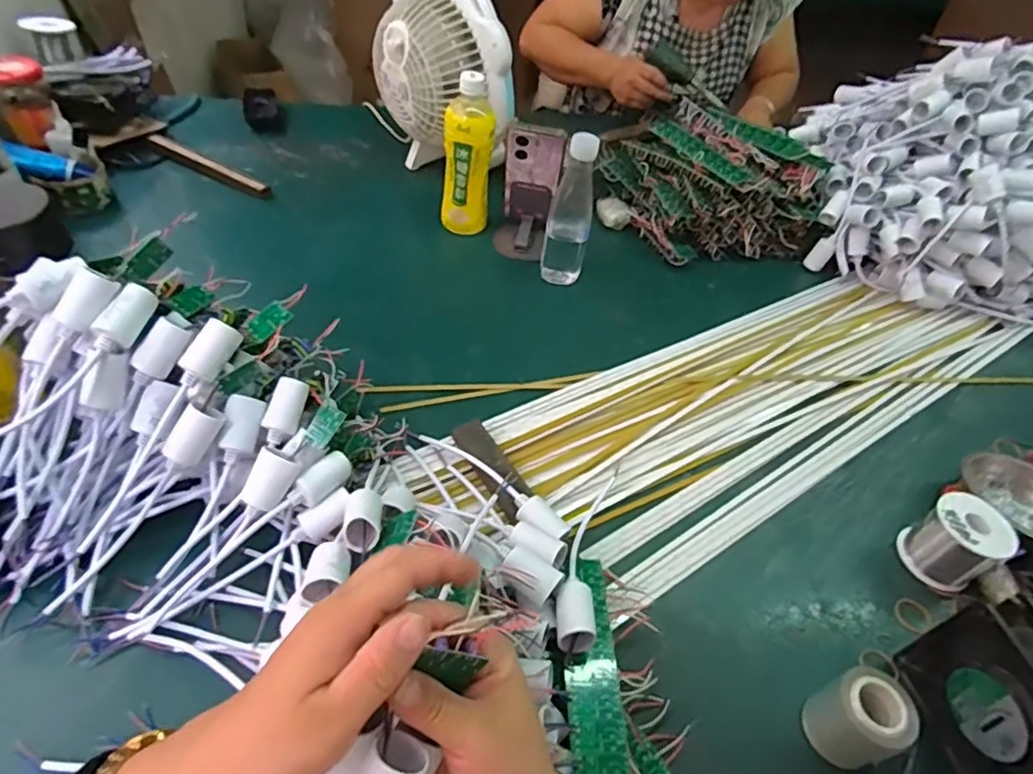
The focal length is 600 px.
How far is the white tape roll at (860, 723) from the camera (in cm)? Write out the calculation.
Edge pixels: (815, 750), (907, 692)
Real size: about 8.1 cm
Size in the image = sqrt((907 - 815)^2 + (750 - 692)^2) = 109 px
Depth = focal length * real size / size in the image = 600 * 8.1 / 109 = 44.6 cm
